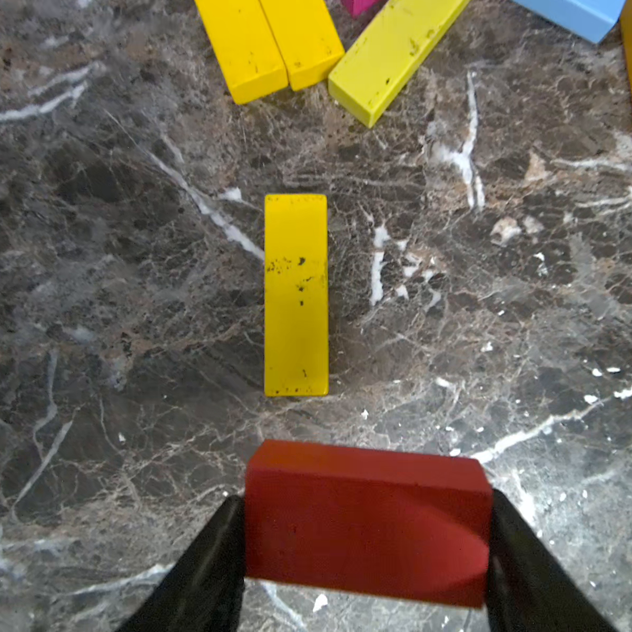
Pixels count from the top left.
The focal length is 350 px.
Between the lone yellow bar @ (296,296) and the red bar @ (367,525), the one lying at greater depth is the lone yellow bar.
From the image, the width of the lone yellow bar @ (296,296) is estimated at 3 cm.
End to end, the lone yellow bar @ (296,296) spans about 9 cm.
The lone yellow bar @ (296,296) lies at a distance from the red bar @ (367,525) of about 10 cm.
